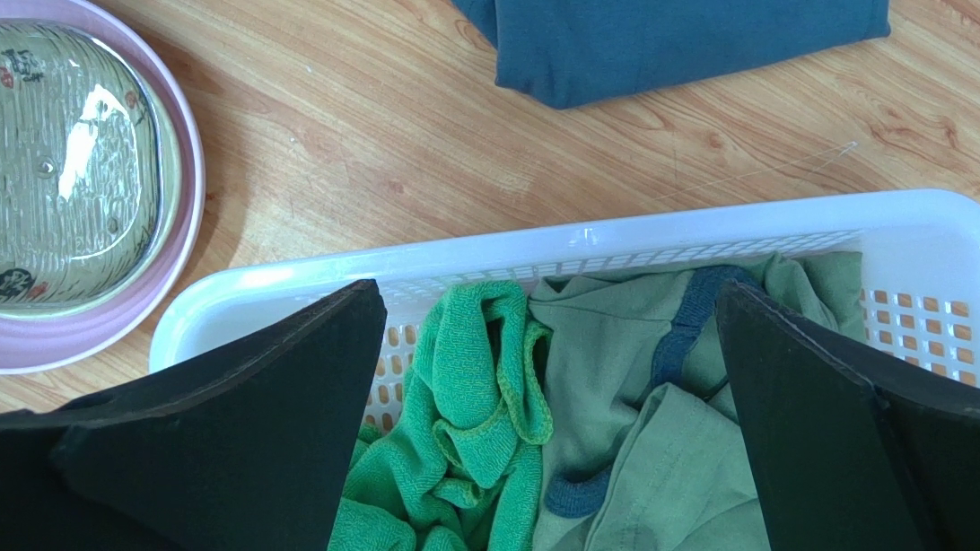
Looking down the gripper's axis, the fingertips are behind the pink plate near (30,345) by 0.062 meters.
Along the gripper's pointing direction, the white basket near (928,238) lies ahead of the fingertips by 0.069 meters.
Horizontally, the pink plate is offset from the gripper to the left.
